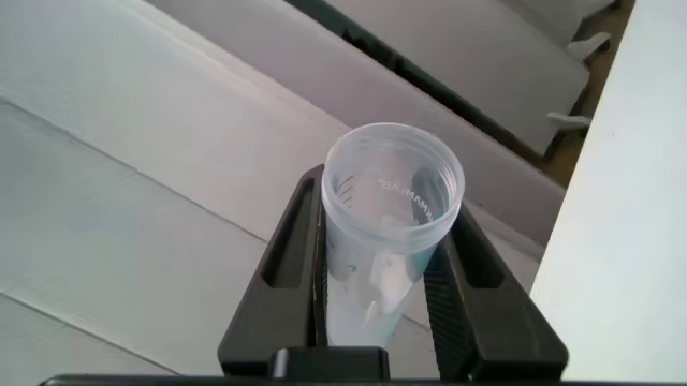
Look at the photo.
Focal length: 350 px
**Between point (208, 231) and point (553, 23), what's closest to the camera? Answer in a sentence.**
Looking at point (208, 231) and point (553, 23), what sits nearer the lens is point (208, 231).

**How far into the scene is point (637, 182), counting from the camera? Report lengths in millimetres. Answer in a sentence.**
In camera coordinates, point (637, 182) has a depth of 298 millimetres.

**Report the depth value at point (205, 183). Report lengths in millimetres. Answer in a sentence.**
Point (205, 183) has a depth from the camera of 958 millimetres.

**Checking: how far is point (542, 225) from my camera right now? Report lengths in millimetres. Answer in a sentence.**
Looking through the camera, point (542, 225) is about 1102 millimetres away.

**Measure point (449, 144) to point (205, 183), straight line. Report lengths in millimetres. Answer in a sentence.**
The actual distance between point (449, 144) and point (205, 183) is close to 703 millimetres.

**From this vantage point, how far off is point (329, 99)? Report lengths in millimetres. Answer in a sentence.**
Point (329, 99) appears at a camera distance of 1022 millimetres.

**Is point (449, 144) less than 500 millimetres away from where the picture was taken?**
Nope.

